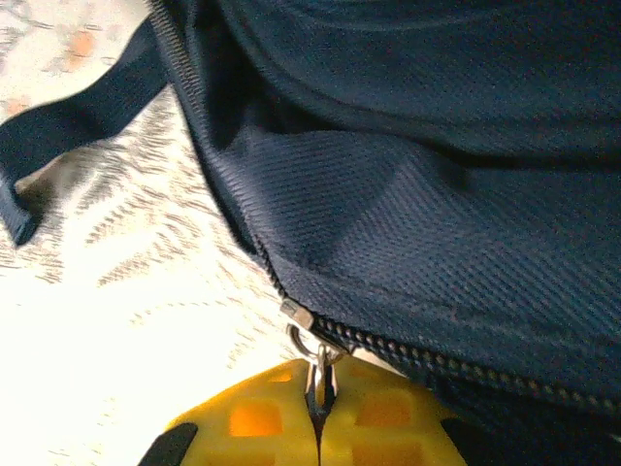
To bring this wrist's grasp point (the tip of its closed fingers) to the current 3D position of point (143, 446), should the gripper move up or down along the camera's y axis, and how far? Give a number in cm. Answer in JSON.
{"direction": "down", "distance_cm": 4.3}

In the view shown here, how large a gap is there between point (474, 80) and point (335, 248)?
0.051m

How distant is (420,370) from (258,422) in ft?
0.123

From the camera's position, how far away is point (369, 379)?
0.078m

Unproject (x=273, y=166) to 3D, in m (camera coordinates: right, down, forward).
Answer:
(-0.011, -0.017, 0.099)

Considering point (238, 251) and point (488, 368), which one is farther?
point (238, 251)

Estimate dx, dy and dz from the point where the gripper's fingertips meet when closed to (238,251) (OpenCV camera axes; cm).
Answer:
(-2.7, -2.9, 3.9)

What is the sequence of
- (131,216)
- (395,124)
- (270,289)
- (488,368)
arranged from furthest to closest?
1. (131,216)
2. (270,289)
3. (395,124)
4. (488,368)

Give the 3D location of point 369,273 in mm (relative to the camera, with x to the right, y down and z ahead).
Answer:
(12, 9, 84)

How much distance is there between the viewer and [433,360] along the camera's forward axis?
0.081m

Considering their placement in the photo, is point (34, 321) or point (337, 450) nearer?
point (337, 450)

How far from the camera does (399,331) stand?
0.271 ft

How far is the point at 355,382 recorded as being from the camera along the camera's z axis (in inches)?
3.02

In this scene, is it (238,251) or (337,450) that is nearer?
(337,450)

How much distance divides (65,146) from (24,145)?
14 millimetres

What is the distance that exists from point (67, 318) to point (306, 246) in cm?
12.3

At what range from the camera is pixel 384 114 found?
0.100m

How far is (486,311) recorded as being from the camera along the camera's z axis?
73mm

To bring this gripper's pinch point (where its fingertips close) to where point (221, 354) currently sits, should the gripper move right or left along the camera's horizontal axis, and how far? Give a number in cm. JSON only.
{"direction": "left", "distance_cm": 3.3}

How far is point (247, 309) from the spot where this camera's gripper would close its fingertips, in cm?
4.4

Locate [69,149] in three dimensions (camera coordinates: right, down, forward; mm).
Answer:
(-101, -35, 155)

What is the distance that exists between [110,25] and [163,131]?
59 mm

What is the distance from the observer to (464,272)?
7.7 cm

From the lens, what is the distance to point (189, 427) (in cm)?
6.1

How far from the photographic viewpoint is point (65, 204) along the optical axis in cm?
16.1

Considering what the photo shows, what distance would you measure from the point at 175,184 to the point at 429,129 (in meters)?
0.095

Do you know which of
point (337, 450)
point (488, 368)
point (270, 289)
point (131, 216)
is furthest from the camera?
point (131, 216)
